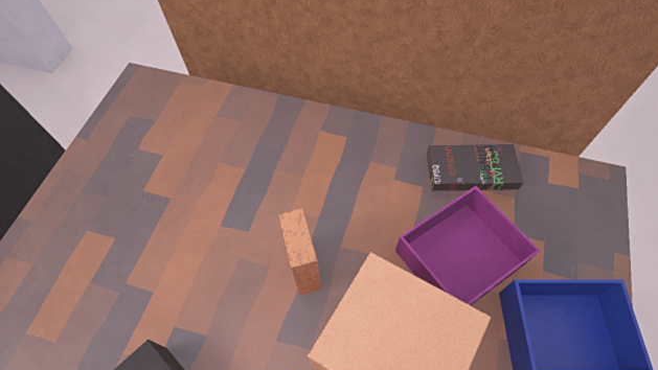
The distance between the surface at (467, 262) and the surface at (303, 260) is 16 cm.
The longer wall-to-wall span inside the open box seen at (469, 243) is 8 cm.
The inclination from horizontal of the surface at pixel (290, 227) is 0 deg.
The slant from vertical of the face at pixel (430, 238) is 89 deg.
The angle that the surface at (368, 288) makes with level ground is 0 deg.
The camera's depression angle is 58 deg.
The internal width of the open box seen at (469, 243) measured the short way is 7 cm.
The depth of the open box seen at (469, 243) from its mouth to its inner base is 3 cm.
